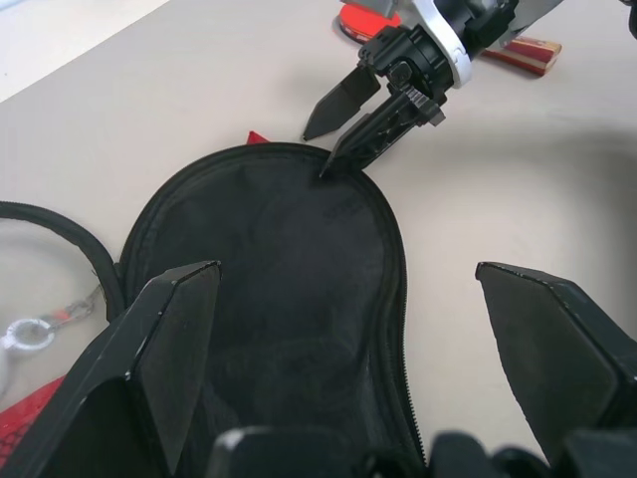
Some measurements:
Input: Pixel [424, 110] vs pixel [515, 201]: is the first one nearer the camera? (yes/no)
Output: Yes.
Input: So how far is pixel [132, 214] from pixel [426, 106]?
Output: Approximately 20.8 cm.
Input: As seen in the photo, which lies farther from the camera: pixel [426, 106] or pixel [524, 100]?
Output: Pixel [524, 100].
